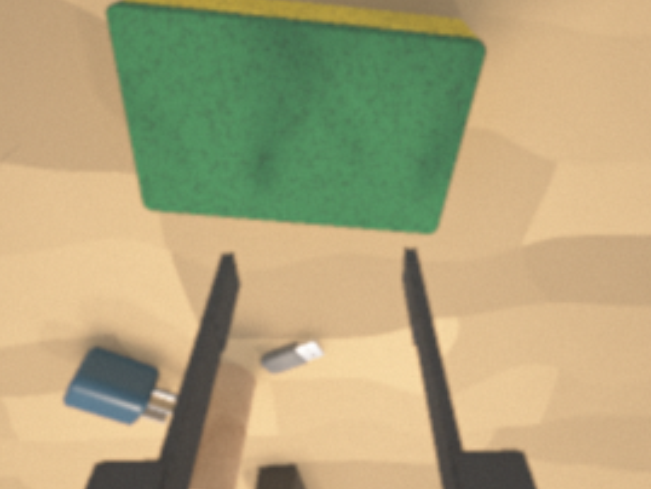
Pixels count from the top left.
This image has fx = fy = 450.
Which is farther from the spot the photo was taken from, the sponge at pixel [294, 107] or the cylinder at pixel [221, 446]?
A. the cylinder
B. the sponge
A
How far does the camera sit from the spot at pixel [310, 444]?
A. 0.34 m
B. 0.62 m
A
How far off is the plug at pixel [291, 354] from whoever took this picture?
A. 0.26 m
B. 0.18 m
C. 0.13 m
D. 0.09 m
A
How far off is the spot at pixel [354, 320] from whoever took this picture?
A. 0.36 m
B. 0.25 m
B
